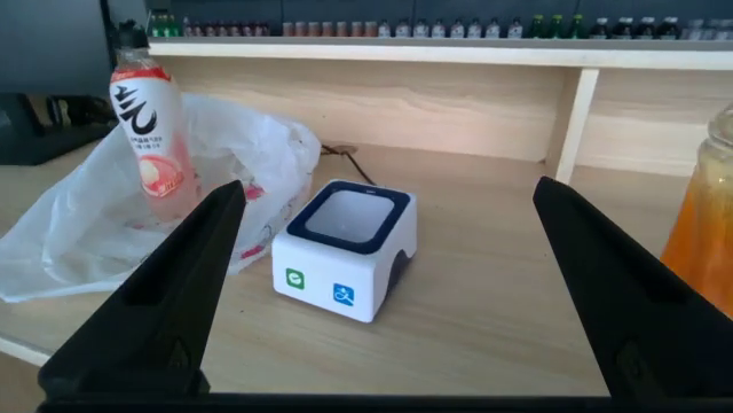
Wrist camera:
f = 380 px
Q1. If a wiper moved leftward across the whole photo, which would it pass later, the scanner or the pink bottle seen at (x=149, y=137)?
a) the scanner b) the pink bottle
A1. b

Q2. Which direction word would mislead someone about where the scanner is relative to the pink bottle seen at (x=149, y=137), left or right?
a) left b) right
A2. a

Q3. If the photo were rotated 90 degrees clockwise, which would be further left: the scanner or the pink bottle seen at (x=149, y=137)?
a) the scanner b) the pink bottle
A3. a

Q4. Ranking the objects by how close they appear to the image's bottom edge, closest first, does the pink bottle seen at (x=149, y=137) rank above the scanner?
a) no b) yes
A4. a

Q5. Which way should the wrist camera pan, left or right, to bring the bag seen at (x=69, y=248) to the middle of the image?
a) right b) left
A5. b

